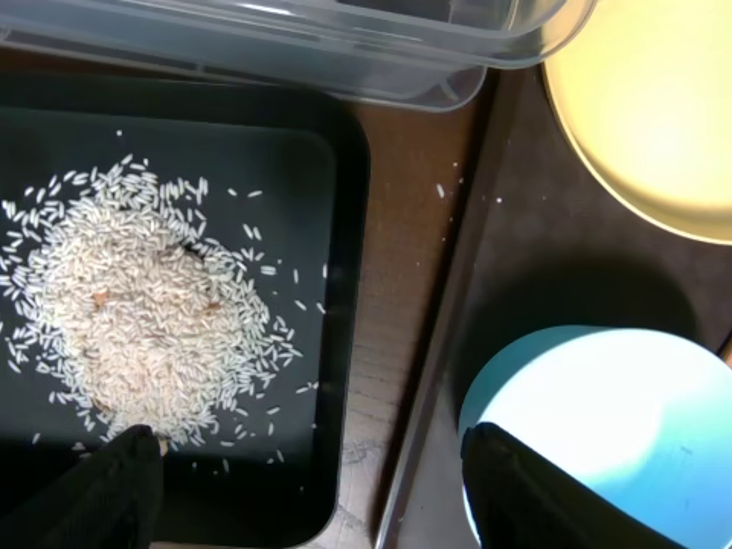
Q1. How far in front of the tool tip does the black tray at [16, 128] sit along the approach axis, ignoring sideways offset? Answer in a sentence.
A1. The forward distance from the fingertips along the gripper's axis to the black tray at [16, 128] is 151 millimetres.

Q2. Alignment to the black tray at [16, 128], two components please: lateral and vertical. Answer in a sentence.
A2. Relative to where the gripper currently aims, the black tray at [16, 128] lies 128 millimetres left and 35 millimetres up.

